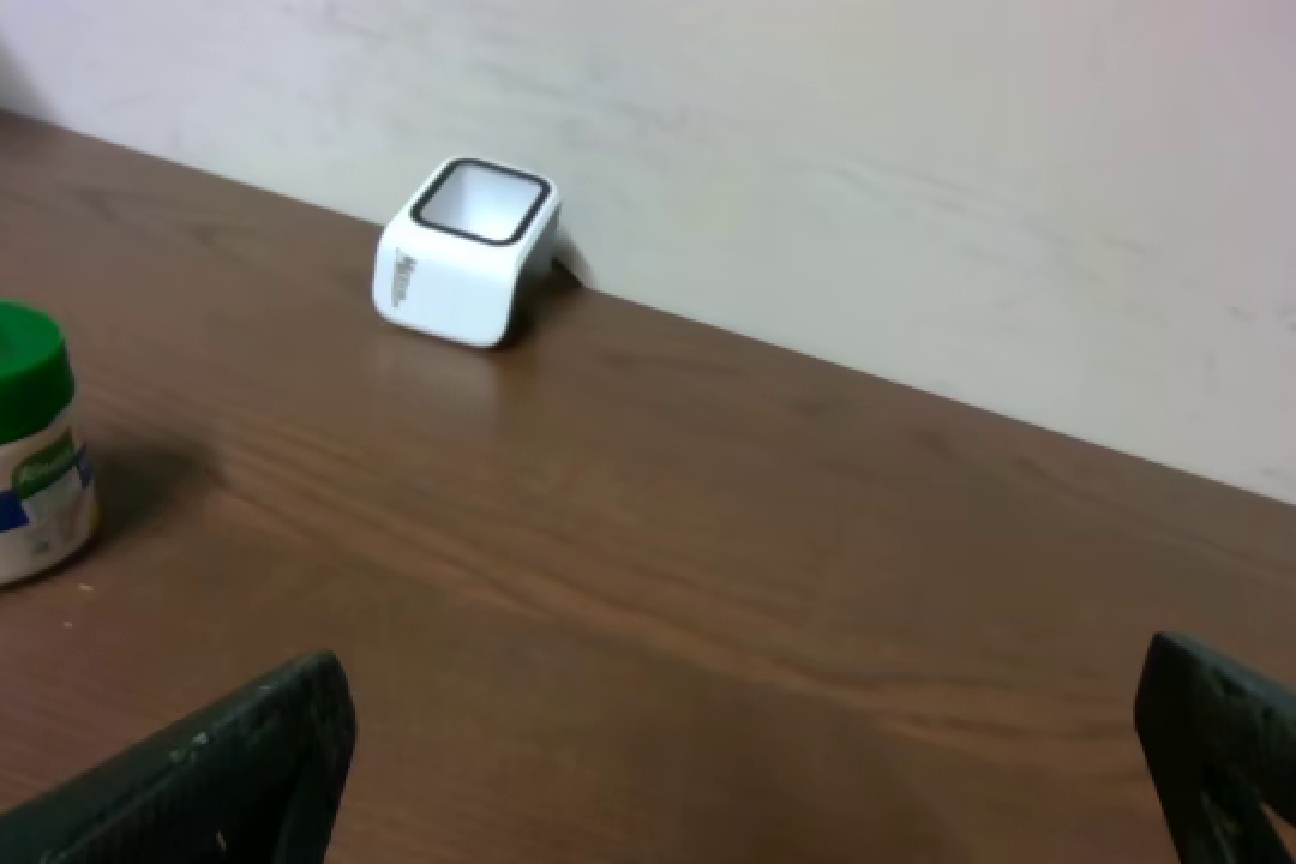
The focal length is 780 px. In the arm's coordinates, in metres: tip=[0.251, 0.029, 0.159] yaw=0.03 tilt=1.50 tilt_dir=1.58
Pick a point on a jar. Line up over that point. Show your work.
Jar: pixel (32, 471)
Where the gripper would land: below the picture
Gap right in the picture ≈ -0.214 m
Gap up in the picture ≈ 0.150 m
Picture right, in the arm's axes = (cos(yaw), sin(yaw)) = (cos(0.03), sin(0.03)) = (1.000, 0.030)
Picture up, in the arm's axes = (-sin(yaw), cos(yaw)) = (-0.030, 1.000)
Move = gap right × picture right + gap up × picture up = -0.214 × (1.000, 0.030) + 0.150 × (-0.030, 1.000) = (-0.218, 0.144) m
Target = tip + move = (0.251, 0.029) + (-0.218, 0.144) = (0.033, 0.173) m
Distance to move = √((-0.218)² + 0.144²) = 0.261 m
Lined up to begin with (within 0.02 m)? 0.261 ≥ 0.02, so no
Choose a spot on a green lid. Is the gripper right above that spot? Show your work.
Green lid: pixel (22, 373)
Where the gripper would land: below the picture
Gap right in the picture ≈ -0.214 m
Gap up in the picture ≈ 0.157 m
Picture right, in the arm's axes = (cos(yaw), sin(yaw)) = (cos(0.03), sin(0.03)) = (1.000, 0.030)
Picture up, in the arm's axes = (-sin(yaw), cos(yaw)) = (-0.030, 1.000)
Move = gap right × picture right + gap up × picture up = -0.214 × (1.000, 0.030) + 0.157 × (-0.030, 1.000) = (-0.219, 0.151) m
Target = tip + move = (0.251, 0.029) + (-0.219, 0.151) = (0.032, 0.180) m
Distance to move = √((-0.219)² + 0.151²) = 0.266 m
Lined up (within 0.02 m)? 0.266 ≥ 0.02, so no
